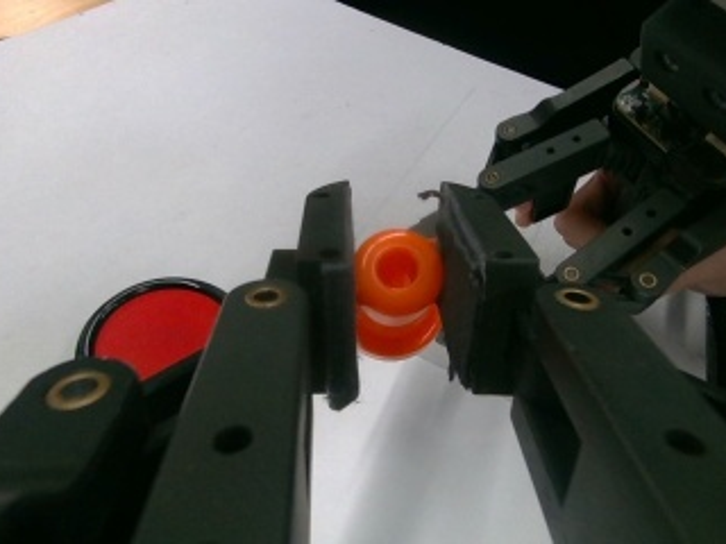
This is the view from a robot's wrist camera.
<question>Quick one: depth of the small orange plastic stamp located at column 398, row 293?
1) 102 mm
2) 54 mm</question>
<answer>1</answer>
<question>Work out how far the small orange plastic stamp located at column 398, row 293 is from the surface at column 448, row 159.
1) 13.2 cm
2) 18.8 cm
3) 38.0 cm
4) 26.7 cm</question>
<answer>4</answer>
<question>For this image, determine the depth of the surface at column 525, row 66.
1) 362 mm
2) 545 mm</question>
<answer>2</answer>
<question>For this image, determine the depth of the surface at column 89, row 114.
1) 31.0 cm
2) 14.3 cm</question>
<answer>1</answer>
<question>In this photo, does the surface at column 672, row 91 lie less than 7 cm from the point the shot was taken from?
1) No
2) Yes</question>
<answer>1</answer>
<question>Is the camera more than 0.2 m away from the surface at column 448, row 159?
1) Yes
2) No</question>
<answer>1</answer>
